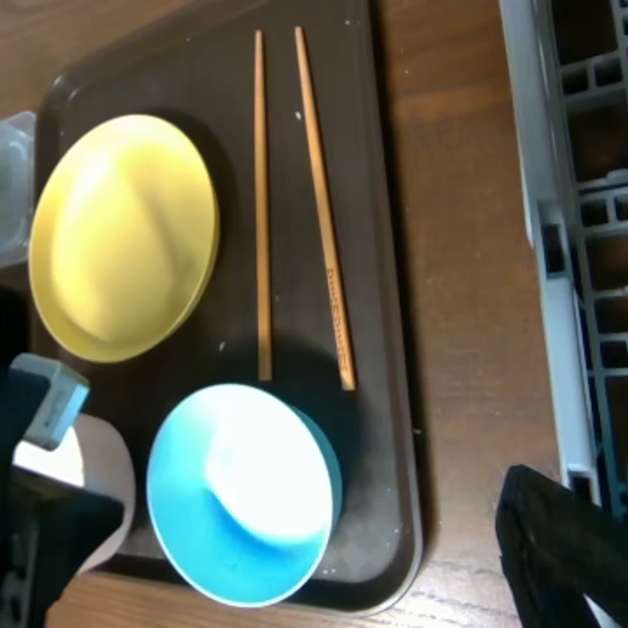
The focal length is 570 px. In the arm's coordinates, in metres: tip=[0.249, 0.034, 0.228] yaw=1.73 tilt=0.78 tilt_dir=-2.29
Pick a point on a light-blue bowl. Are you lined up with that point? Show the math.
Light-blue bowl: pixel (245, 468)
Going straight down, the gripper lands at: (475, 434)
Offset right in the picture ≈ -0.137 m
Offset up in the picture ≈ -0.026 m
Picture right, in the arm's axes = (cos(yaw), sin(yaw)) = (cos(1.73), sin(1.73)) = (-0.159, 0.987)
Picture up, in the arm's axes = (-sin(yaw), cos(yaw)) = (-0.987, -0.159)
Move = offset right · picture right + offset up · picture up = -0.137 · (-0.159, 0.987) + (-0.026) · (-0.987, -0.159) = (0.047, -0.131) m
Goal = tip + move = (0.249, 0.034) + (0.047, -0.131) = (0.296, -0.097) m
Length of the move = √(0.047² + (-0.131)²) = 0.139 m
Lined up (within 0.02 m)? 0.139 ≥ 0.02, so no
